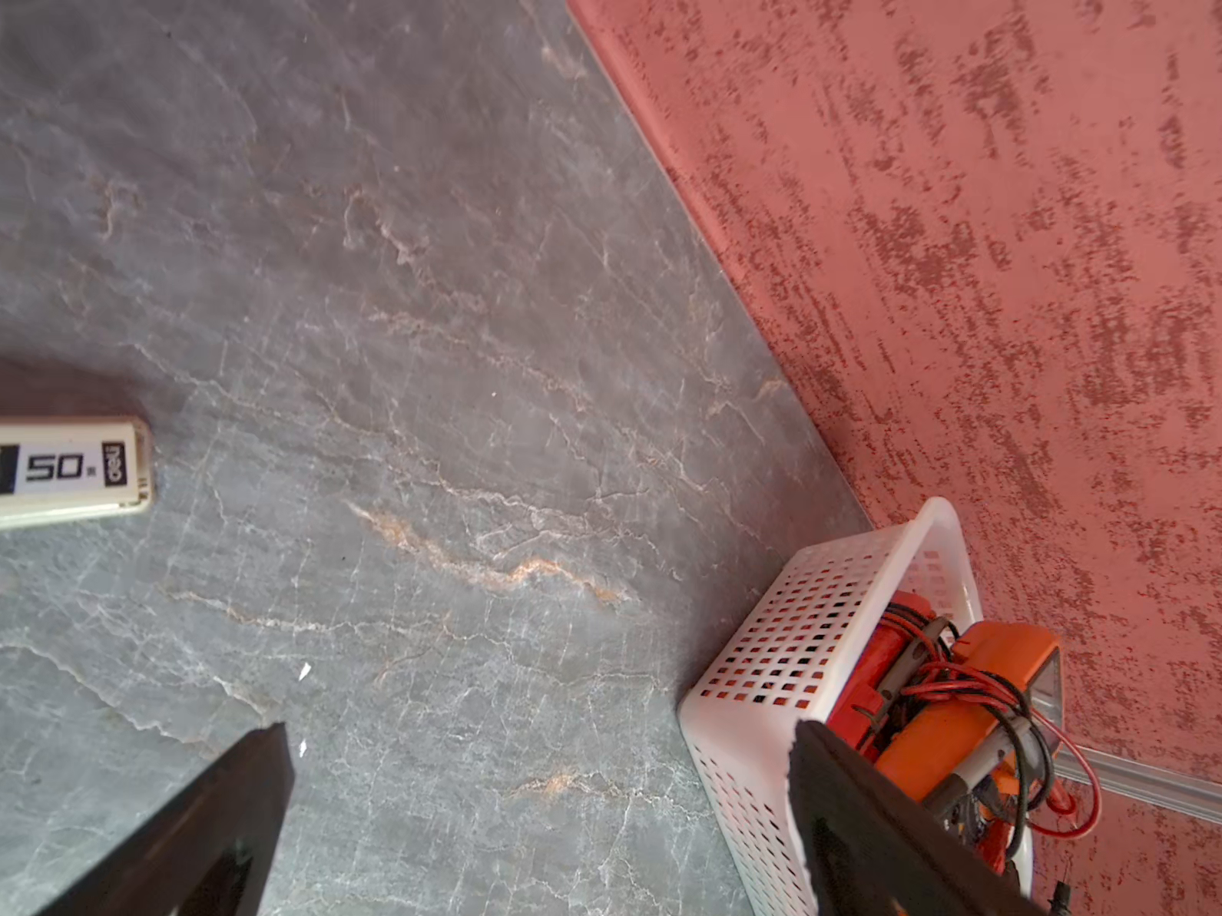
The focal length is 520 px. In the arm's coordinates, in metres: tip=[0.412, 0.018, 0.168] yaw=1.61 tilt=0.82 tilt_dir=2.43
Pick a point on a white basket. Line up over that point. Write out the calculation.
White basket: pixel (779, 673)
Going straight down, the gripper lands at: (318, 615)
Error right in the picture ≈ 0.242 m
Error up in the picture ≈ -0.049 m
Picture right, in the arm's axes = (cos(yaw), sin(yaw)) = (cos(1.61), sin(1.61)) = (-0.039, 0.999)
Picture up, in the arm's axes = (-sin(yaw), cos(yaw)) = (-0.999, -0.039)
Move = error right × picture right + error up × picture up = 0.242 × (-0.039, 0.999) + (-0.049) × (-0.999, -0.039) = (0.040, 0.244) m
New position = tip + move = (0.412, 0.018) + (0.040, 0.244) = (0.452, 0.262) m
Distance to move = √(0.040² + 0.244²) = 0.247 m
Lined up already (within 0.02 m)? 0.247 ≥ 0.02, so no
